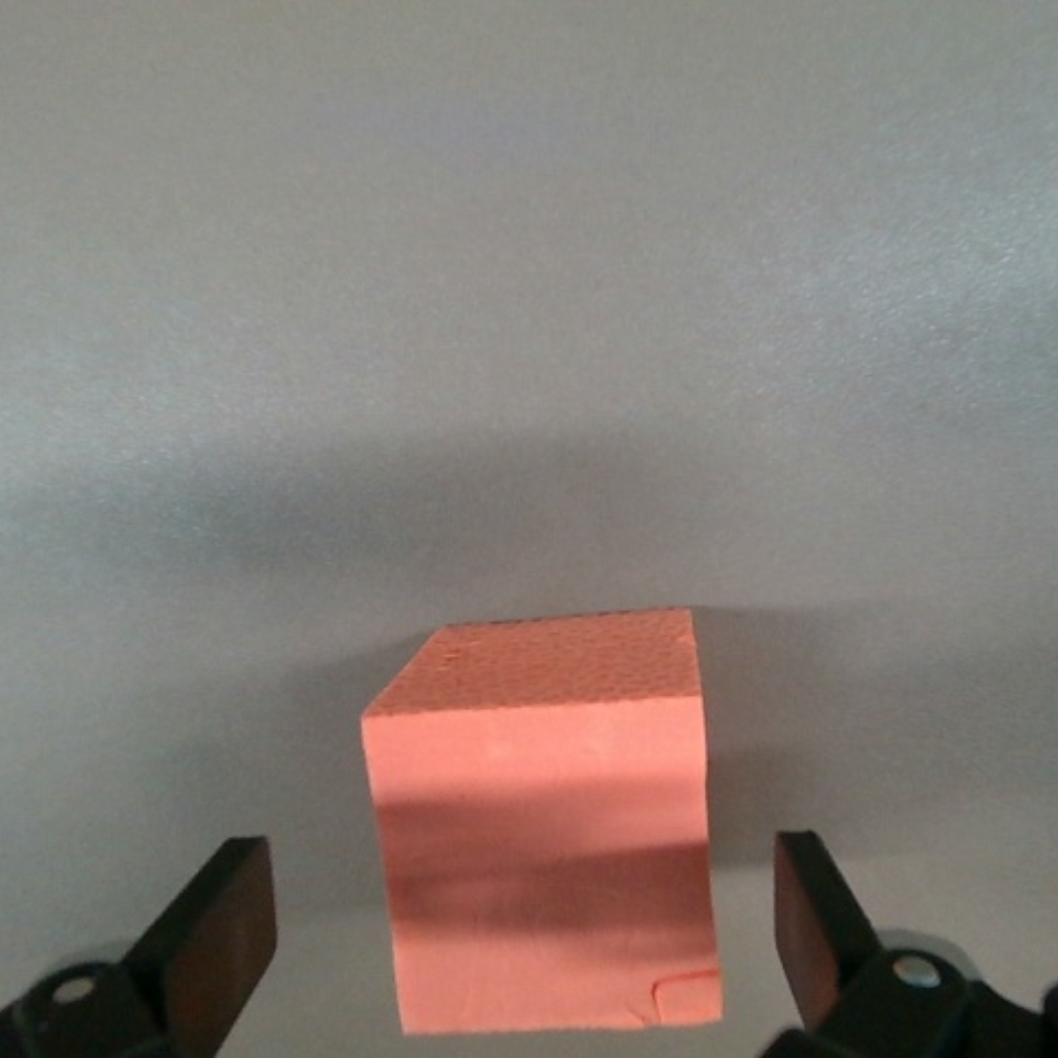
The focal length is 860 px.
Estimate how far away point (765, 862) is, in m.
0.206
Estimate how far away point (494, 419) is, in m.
0.193
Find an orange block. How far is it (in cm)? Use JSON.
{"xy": [536, 748], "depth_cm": 13.9}
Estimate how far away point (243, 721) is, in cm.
21.0
